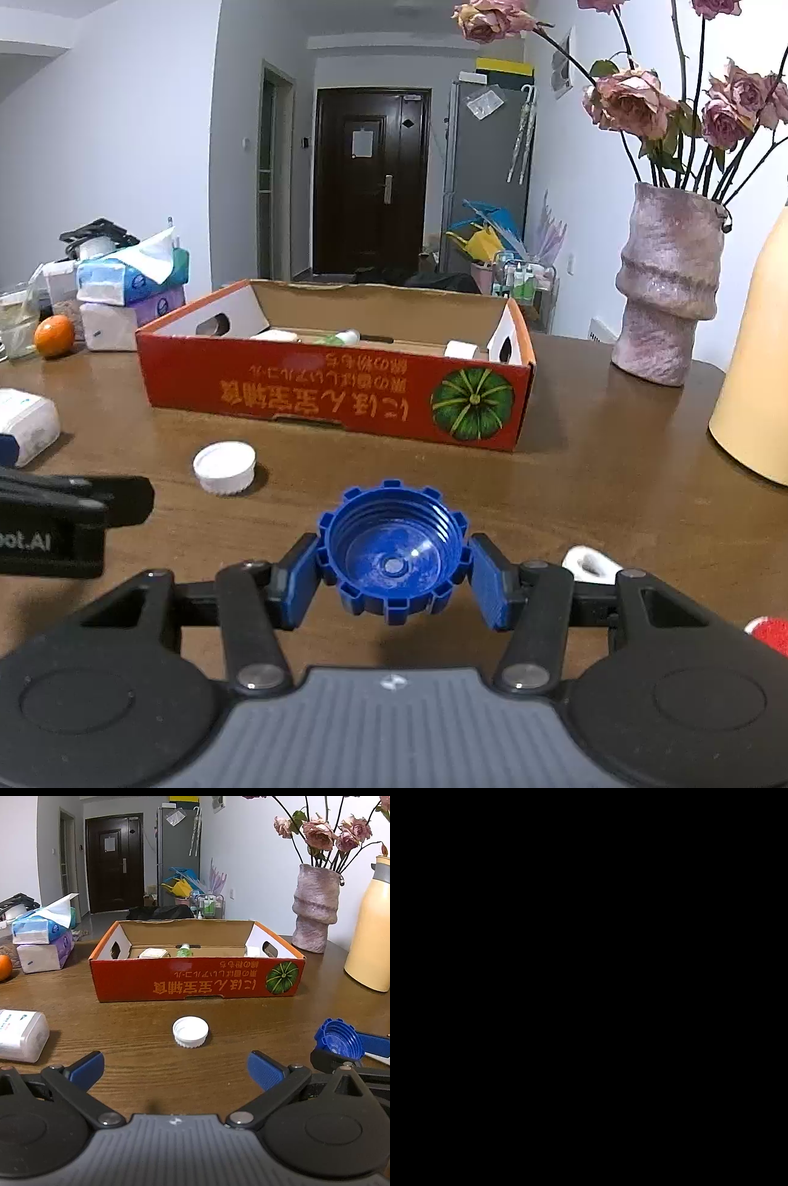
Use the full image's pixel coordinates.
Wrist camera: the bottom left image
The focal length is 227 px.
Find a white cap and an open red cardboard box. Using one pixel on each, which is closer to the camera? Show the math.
White cap: at (191, 1032), depth ≈ 25.5 cm
Open red cardboard box: at (197, 980), depth ≈ 31.6 cm
Comparison: 25.5 < 31.6
Closer: white cap
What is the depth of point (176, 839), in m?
2.37
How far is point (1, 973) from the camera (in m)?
0.38
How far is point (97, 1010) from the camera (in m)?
0.32
